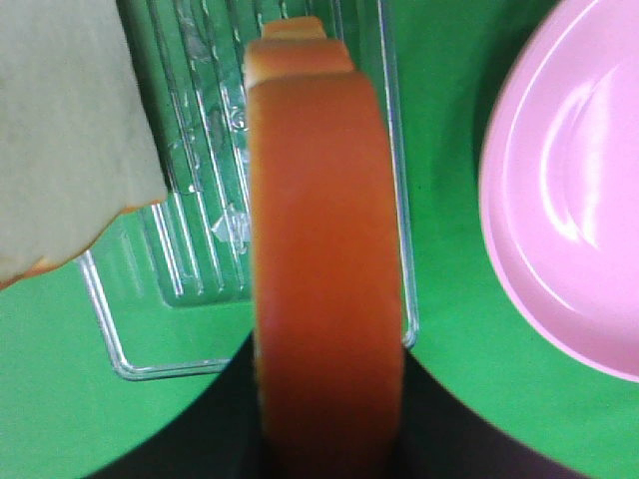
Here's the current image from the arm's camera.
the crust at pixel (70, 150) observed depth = 6.5 inches
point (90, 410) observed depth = 11.3 inches
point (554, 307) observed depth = 9.1 inches
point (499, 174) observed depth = 8.3 inches
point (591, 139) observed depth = 8.3 inches
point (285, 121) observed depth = 2.6 inches
